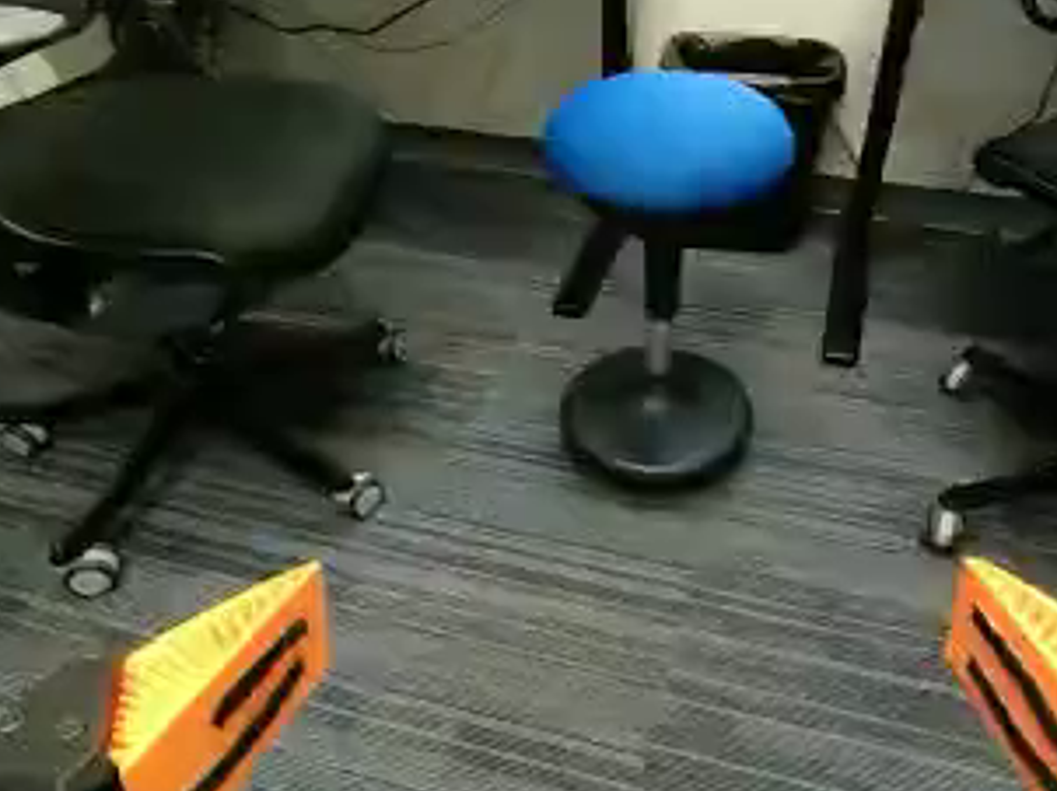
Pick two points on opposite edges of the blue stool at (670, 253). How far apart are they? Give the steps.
Physical span ≈ 60.5 cm
Edges: (670, 71), (670, 488)
Span in the image = 488 - 71 = 417 px
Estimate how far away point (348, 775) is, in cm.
100.9
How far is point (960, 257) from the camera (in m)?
1.900
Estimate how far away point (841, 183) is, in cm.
197.0
